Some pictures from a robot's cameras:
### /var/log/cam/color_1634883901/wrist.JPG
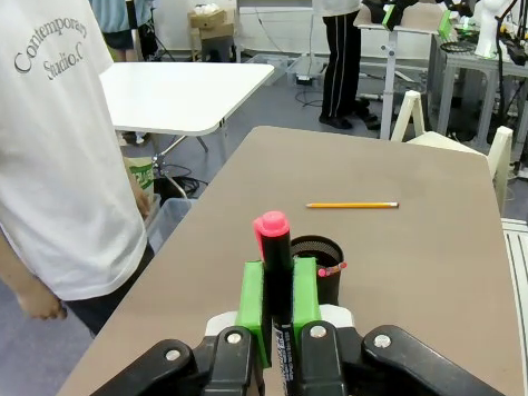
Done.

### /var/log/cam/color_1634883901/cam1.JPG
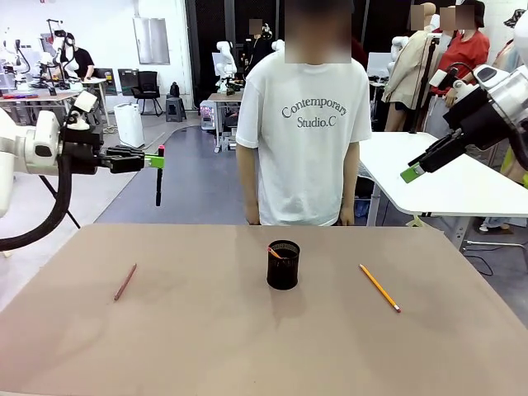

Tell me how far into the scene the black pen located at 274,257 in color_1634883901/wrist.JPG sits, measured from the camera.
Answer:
~14 cm
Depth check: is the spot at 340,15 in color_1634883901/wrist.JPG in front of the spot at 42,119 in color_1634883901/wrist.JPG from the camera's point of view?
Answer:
No
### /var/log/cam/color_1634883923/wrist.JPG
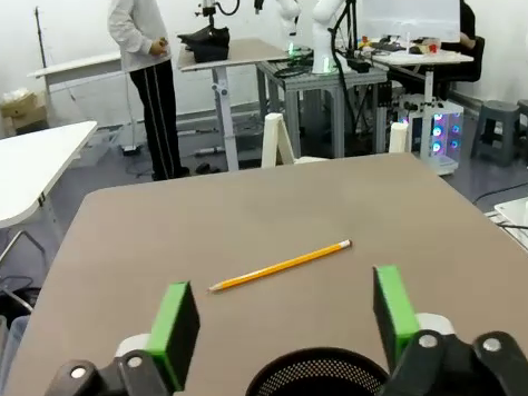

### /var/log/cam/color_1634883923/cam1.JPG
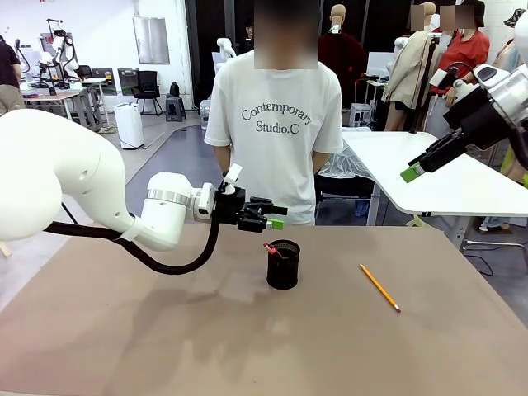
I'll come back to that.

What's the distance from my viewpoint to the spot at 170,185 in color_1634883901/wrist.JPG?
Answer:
~232 cm
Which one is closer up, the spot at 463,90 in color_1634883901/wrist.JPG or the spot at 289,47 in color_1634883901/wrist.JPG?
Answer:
The spot at 463,90 in color_1634883901/wrist.JPG
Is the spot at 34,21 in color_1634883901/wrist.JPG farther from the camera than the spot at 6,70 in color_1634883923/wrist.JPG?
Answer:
No
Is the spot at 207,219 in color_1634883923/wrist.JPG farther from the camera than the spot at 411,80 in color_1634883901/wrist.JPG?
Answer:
No
